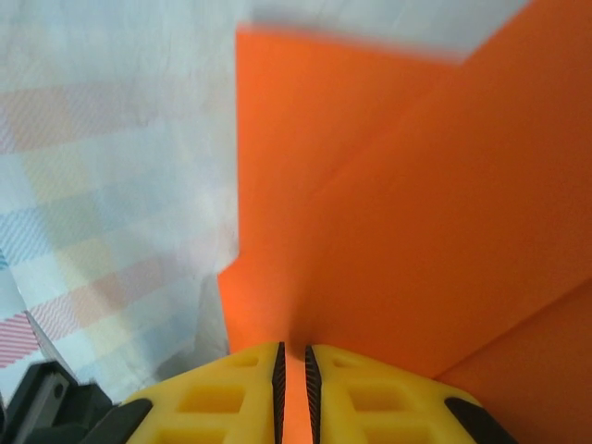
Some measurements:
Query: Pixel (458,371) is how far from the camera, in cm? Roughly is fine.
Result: It's 6 centimeters away.
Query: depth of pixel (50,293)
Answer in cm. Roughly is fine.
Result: Its depth is about 36 centimeters.
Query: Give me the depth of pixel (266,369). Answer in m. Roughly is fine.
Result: Looks like 0.07 meters.
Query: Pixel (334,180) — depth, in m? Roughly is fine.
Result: Depth: 0.07 meters.
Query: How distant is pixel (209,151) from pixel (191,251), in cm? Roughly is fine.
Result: Somewhere around 4 centimeters.
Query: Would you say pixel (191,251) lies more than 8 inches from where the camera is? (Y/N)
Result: N
